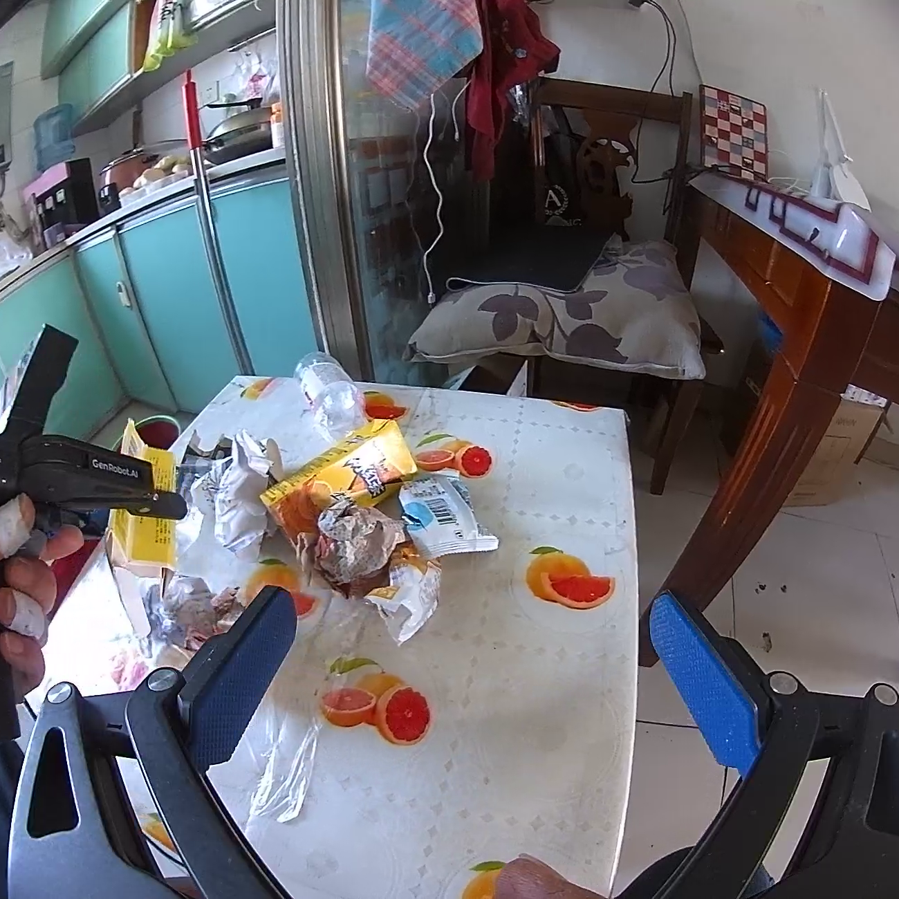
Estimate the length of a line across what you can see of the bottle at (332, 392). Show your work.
True size ≈ 5.4 cm
Opposite edges: (309, 403), (355, 383)
Size in pixels = √((355 - 309)² + (403 - 383)²) = 50 px
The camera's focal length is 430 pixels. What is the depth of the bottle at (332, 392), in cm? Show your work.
Distance = focal length · true size / size in pixels = 430 · 5.4 / 50 = 46.4 cm
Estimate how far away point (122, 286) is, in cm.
88.3
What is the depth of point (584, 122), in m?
0.770
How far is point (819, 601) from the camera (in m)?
0.717
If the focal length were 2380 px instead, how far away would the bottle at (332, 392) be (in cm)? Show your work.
Distance = focal length · true size / size in pixels = 2380 · 5.4 / 50 = 257.0 cm
